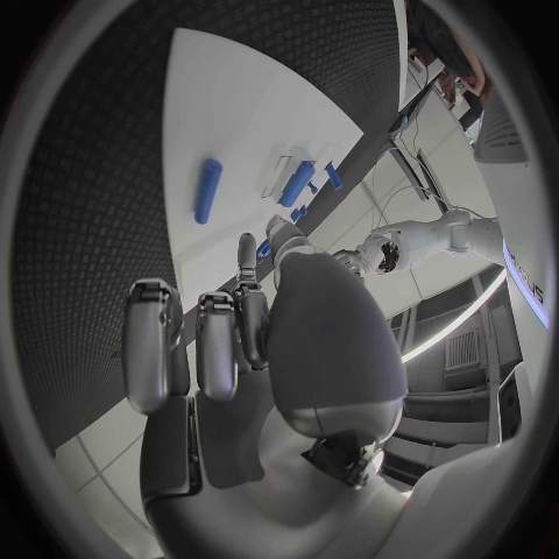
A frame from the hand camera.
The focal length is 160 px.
(1) From where the camera sits, does the spot at (333, 148) lie nearer than the spot at (161, 193)?
Solution: No
(2) From where the camera sits, does the spot at (216, 217) lie nearer than the spot at (332, 167)?
Solution: Yes
(3) From where the camera sits, does the spot at (354, 224) lie nearer than the spot at (200, 204)?
Solution: No
(4) How much distance separates the camera from the spot at (367, 224)? (Unit: centimeters) Number only.
Solution: 140.6
(5) How far is the spot at (200, 204) to the spot at (354, 224)? (Unit: centimeters) Number only.
Solution: 167.4
